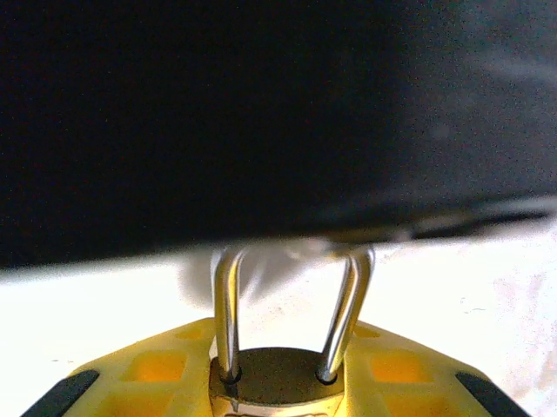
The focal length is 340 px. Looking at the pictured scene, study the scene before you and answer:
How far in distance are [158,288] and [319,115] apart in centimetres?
7.3

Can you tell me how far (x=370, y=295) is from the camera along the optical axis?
124mm

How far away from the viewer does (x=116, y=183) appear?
3.53 inches

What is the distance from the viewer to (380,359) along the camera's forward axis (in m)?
0.07

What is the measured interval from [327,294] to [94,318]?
0.232ft

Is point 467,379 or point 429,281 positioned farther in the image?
point 429,281

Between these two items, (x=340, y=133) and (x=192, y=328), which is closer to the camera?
(x=192, y=328)

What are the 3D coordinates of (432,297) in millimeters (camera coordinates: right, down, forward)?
(65, 35, 138)

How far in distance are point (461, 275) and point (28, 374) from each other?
15.3 centimetres

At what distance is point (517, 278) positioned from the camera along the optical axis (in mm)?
160

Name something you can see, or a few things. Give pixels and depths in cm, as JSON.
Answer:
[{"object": "dark tin", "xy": [260, 113], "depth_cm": 10.5}, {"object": "padlock", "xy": [277, 377], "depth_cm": 7.5}]

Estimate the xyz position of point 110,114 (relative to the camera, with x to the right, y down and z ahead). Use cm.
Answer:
(-4.3, -2.6, 8.9)

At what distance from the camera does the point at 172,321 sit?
0.10 m

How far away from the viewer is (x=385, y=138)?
122 millimetres

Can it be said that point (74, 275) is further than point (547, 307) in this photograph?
No

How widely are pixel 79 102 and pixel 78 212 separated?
0.092 ft

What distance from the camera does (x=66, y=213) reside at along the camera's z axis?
3.42 inches

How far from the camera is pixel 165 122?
0.310 feet
